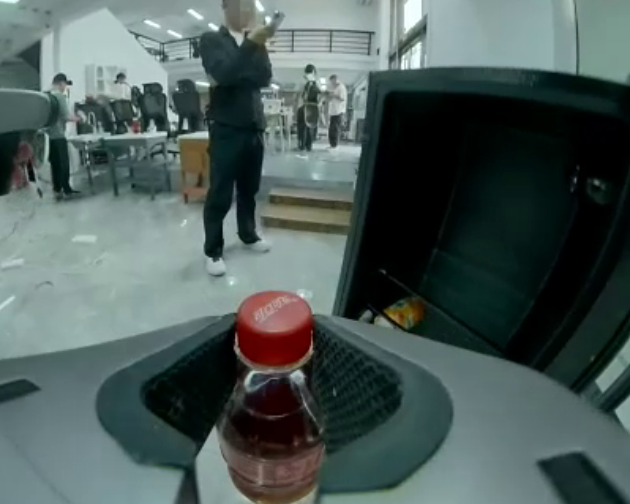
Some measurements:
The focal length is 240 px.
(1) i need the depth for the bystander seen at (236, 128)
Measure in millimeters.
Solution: Roughly 1114 mm.
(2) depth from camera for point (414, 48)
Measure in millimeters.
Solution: Roughly 3364 mm.
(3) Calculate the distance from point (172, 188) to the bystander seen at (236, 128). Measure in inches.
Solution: Roughly 83.5 in.
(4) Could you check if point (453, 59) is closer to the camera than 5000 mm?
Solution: Yes.
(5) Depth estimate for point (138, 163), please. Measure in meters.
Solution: Roughly 2.448 m.
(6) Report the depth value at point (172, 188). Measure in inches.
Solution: Roughly 105.4 in.
